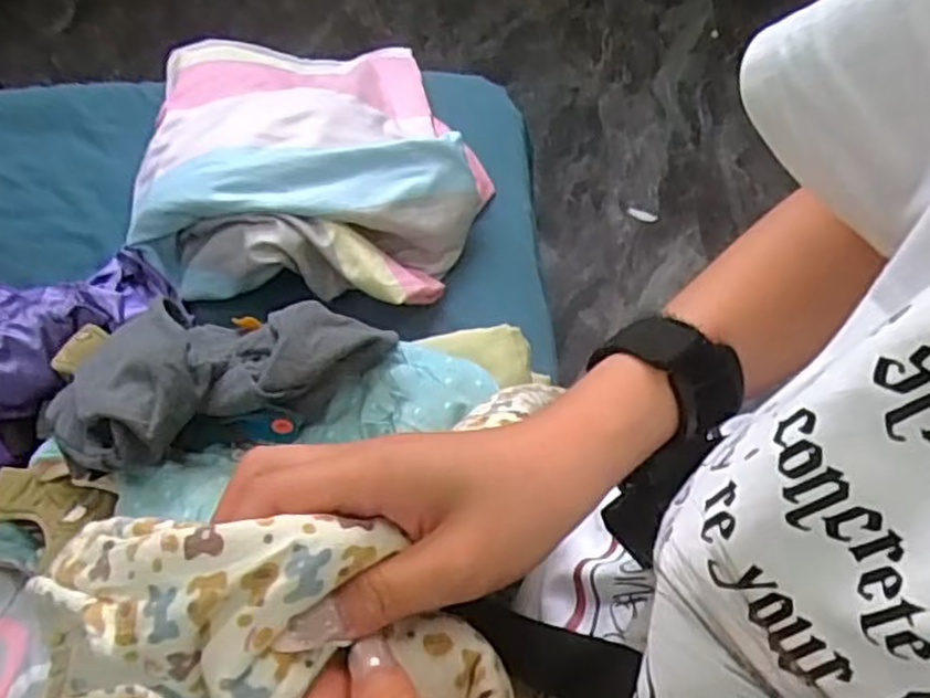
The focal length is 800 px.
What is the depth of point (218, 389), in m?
0.63
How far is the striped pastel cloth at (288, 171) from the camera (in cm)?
94.6
